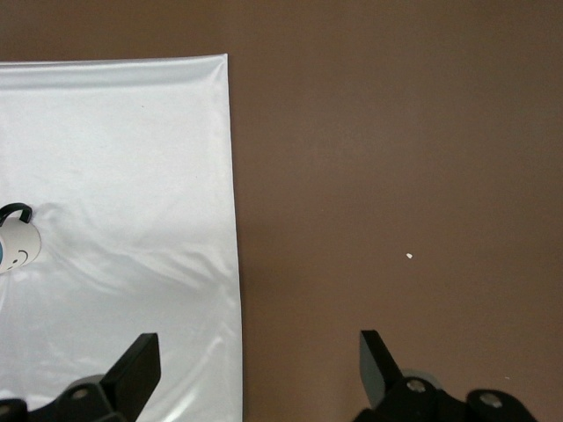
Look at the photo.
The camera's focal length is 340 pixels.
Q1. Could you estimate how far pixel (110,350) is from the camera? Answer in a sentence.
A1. Seen from the camera, pixel (110,350) lies at a depth of 622 mm.

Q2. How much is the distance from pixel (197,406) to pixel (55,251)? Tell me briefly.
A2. As the crow flies, pixel (197,406) to pixel (55,251) is 383 mm.

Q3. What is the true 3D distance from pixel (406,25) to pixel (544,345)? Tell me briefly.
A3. Straight-line distance, pixel (406,25) to pixel (544,345): 616 mm.

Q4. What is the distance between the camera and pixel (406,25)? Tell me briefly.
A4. The photo places pixel (406,25) at a depth of 556 mm.

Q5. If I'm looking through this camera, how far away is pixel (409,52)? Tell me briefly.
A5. Pixel (409,52) has a depth from the camera of 561 mm.

